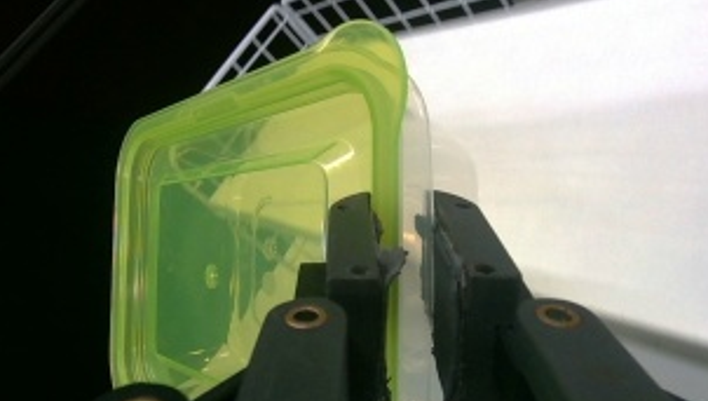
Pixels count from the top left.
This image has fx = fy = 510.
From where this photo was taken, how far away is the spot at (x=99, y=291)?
Maybe 1.136 m.
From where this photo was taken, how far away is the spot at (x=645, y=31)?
Maybe 0.198 m.
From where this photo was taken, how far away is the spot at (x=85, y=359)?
Maybe 1.136 m.
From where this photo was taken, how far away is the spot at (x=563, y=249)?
Maybe 0.162 m.
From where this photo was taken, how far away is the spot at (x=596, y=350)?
Maybe 0.066 m.
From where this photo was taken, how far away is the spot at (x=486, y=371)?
Maybe 0.082 m.
